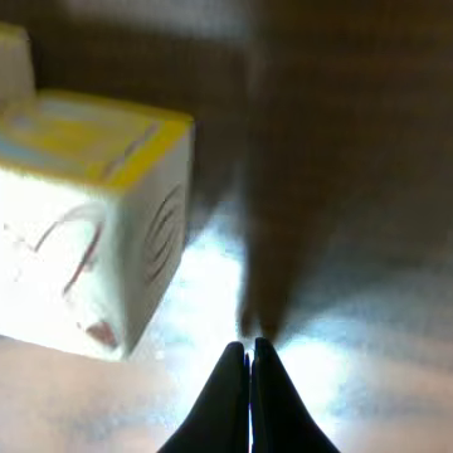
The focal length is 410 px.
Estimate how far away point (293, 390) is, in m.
0.07
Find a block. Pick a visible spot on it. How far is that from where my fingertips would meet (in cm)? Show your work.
Where the fingertips would meet: pixel (240, 374), depth ≈ 9.5 cm
Block: pixel (62, 195), depth ≈ 5.1 cm
Forward = object depth − fingertip depth = 5.1 − 9.5 = -4.4 cm
Right of the fingertips ≈ -2.2 cm
Down from the fingertips ≈ -3.9 cm
Straight-line distance = √(forward² + right² + down²) = √((-4.4)² + (-2.2)² + (-3.9)²) = 6.3 cm
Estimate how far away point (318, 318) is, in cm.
9.1
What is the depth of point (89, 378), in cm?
11.8
